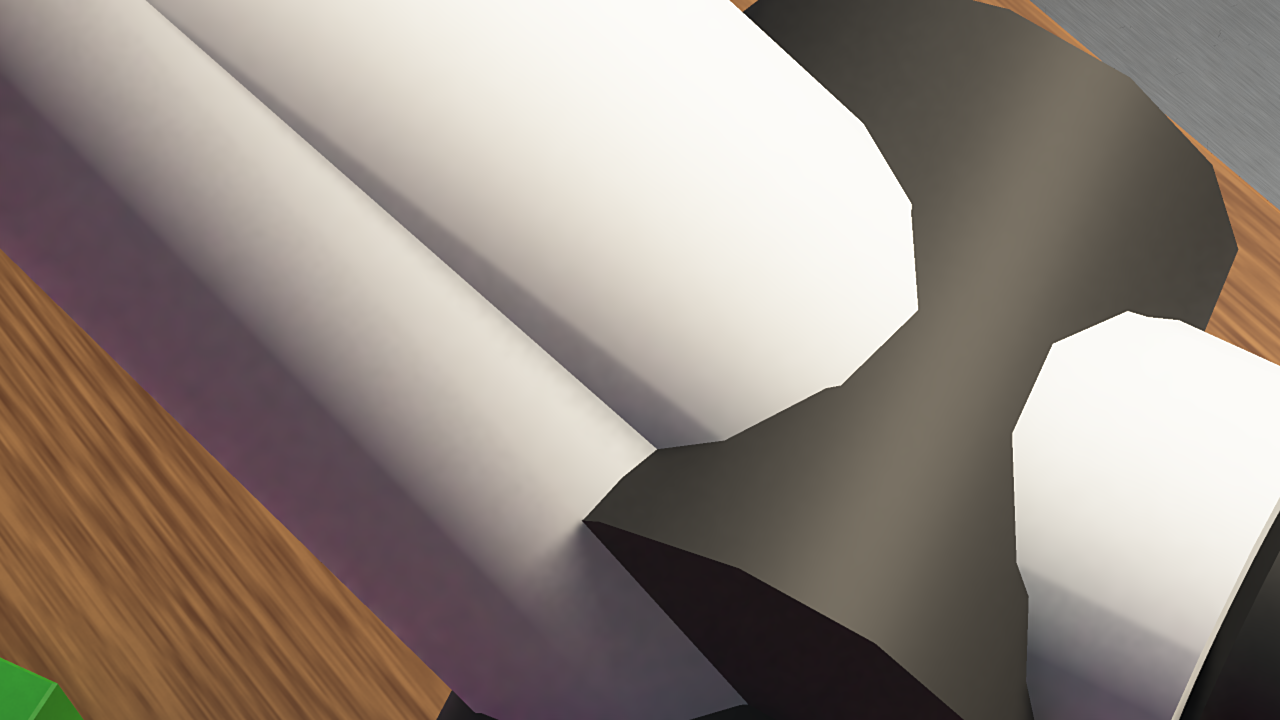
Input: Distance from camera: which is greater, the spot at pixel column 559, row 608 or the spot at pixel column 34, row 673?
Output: The spot at pixel column 34, row 673
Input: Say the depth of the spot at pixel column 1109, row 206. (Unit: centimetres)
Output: 42.7 centimeters
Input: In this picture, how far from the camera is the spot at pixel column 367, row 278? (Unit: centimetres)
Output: 36.2 centimeters
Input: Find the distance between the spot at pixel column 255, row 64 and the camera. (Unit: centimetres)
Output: 34.1 centimeters
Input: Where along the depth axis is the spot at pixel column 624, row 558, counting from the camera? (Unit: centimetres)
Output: 40.0 centimeters
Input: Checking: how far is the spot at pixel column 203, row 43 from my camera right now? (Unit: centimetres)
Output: 33.7 centimeters
